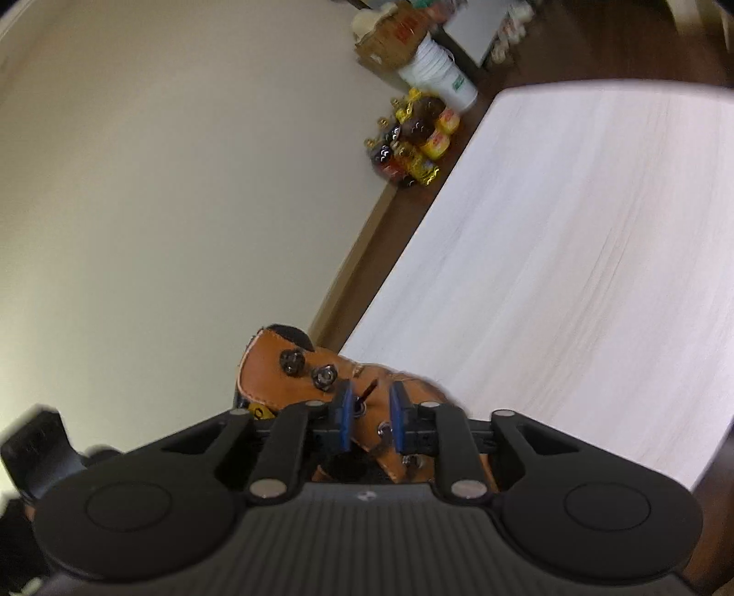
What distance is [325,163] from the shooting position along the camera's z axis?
169.5 cm

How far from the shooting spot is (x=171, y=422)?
64.12 inches

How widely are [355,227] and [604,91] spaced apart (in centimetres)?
165.6

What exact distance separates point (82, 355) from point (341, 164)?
1.719 meters

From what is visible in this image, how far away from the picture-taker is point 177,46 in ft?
3.759

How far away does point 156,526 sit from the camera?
42mm

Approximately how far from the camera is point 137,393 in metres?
1.492

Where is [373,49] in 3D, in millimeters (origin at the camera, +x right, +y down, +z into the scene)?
(46, -1450, 1496)

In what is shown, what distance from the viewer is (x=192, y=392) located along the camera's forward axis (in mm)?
1656

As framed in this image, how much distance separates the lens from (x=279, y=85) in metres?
1.464

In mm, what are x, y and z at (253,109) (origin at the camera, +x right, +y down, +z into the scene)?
(-559, -1013, 1445)

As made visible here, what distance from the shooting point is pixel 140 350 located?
146.3 centimetres

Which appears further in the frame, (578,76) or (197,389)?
(197,389)

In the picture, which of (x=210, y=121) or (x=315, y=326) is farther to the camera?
(x=315, y=326)

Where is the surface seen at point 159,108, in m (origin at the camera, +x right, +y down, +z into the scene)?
(-0.989, -0.977, 1.224)

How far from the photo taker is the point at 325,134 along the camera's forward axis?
165.0 cm

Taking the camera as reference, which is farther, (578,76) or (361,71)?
(361,71)

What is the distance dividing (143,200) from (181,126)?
0.401 metres

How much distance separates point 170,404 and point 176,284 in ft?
2.153

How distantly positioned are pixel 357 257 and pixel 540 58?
1625 millimetres

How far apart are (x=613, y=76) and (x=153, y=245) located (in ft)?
7.356
